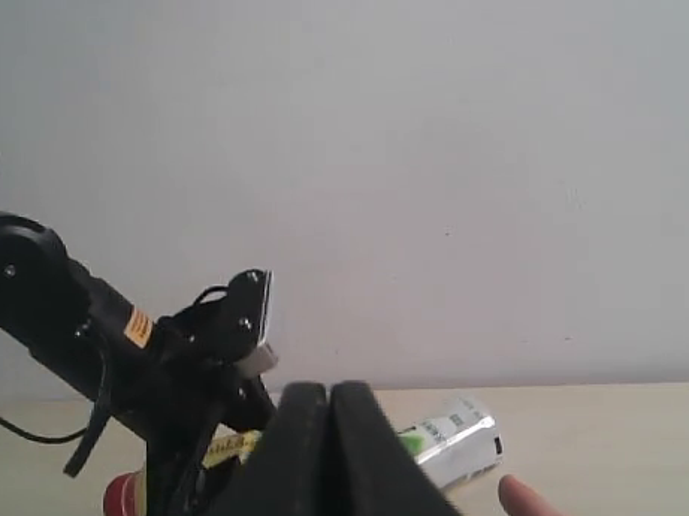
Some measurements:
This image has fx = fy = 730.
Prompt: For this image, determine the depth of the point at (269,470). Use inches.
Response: 3.5

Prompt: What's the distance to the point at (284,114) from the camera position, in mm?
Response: 740

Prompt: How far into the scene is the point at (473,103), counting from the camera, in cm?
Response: 67.8

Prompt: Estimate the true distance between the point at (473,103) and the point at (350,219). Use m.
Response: 0.174

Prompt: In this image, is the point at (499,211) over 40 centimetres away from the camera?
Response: yep

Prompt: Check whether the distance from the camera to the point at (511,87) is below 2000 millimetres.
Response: yep

